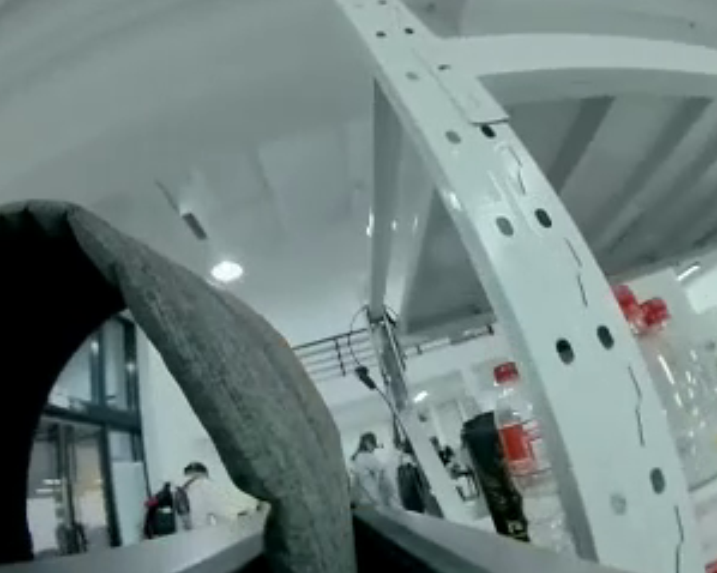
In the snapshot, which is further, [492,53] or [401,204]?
[401,204]

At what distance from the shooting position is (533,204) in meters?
0.17

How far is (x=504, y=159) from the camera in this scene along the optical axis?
17.9cm

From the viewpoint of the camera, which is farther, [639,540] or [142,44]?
[142,44]

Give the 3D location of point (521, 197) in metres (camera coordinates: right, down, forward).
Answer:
(0.079, -0.044, 0.167)

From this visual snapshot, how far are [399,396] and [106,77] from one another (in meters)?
1.24

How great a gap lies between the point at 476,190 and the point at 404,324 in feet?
1.76

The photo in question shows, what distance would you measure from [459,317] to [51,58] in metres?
1.34

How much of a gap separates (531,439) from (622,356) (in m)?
0.26

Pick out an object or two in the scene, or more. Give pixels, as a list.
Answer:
- felt-like grey shoulder strap (255, 418)

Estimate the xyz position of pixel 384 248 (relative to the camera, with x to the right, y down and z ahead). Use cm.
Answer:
(3.7, -5.4, 51.0)

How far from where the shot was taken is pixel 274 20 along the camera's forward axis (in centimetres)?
97.5

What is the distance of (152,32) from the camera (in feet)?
2.85

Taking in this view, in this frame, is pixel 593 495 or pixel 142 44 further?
pixel 142 44

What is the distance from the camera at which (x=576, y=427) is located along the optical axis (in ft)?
0.40

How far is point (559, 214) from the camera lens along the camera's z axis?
0.16 metres

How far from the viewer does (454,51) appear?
22.6 centimetres

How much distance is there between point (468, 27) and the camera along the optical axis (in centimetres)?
103.2
